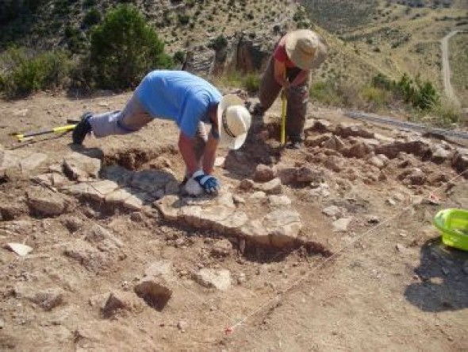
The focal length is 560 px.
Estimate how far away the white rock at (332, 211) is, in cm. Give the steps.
Opposite edges: (322, 212), (340, 209)
Real size ≈ 14.3 cm
Size in the image = √((340 − 322)² + (212 − 209)²) = 18 px
Depth = focal length × real size ÷ size in the image = 560 × 14.3 ÷ 18 = 444.9 cm
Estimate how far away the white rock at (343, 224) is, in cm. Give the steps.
Opposite edges: (332, 223), (350, 223)
Real size ≈ 13.8 cm
Size in the image = 350 − 332 = 18 px
Depth = focal length × real size ÷ size in the image = 560 × 13.8 ÷ 18 = 429.3 cm
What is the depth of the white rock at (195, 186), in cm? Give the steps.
Opposite edges: (187, 180), (203, 194)
Real size ≈ 16.8 cm
Size in the image = √((203 − 187)² + (194 − 180)²) = 21 px
Depth = focal length × real size ÷ size in the image = 560 × 16.8 ÷ 21 = 448.0 cm
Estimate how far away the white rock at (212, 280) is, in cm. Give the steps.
Opposite edges: (192, 277), (231, 279)
Real size ≈ 26.2 cm
Size in the image = √((231 − 192)² + (279 − 277)²) = 39 px
Depth = focal length × real size ÷ size in the image = 560 × 26.2 ÷ 39 = 376.2 cm
